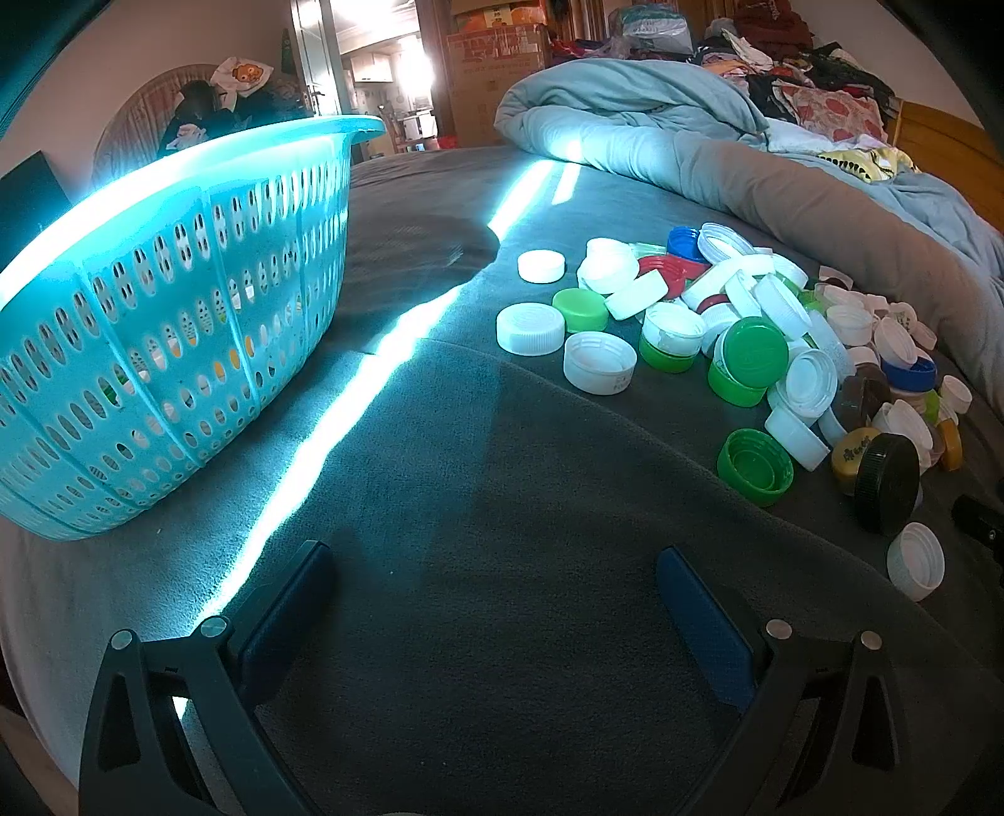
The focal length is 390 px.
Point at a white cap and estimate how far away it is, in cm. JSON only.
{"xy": [528, 329], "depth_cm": 16.1}
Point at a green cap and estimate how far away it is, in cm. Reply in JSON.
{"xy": [583, 310], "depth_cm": 17.2}
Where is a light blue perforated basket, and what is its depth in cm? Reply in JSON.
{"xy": [169, 358], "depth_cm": 8.1}
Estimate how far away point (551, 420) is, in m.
0.136
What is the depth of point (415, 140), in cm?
353.9
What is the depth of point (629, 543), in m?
0.103
